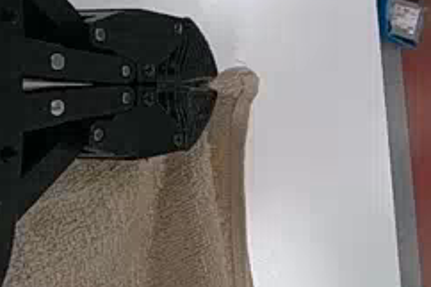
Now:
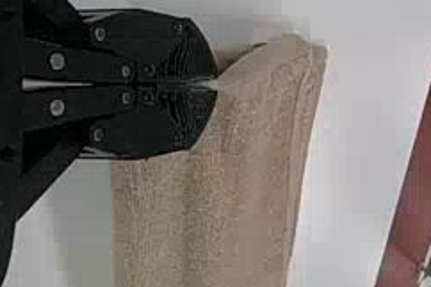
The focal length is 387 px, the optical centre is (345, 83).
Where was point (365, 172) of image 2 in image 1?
[343, 245]
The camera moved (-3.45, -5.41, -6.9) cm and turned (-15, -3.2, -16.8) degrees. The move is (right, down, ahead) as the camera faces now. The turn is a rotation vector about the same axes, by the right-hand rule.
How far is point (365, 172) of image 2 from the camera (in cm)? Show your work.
In image 1: (343, 245)
Lens distortion: small
With the camera's turn undone = (343, 245) rotated by (15, 3.2, 16.8) degrees = (334, 133)
Disparity in y = 133 - 172 = -39 px
Pixels from centre = 133 - 83 = 50 px
Depth = (focal length · move down - pixels from centre · move ahead) / disparity = (387 · (-5.41) - 50 · (-6.9)) / (-39) = (-2093.67 - (-345)) / (-39) = -1748.67 / (-39) = 44.8 cm
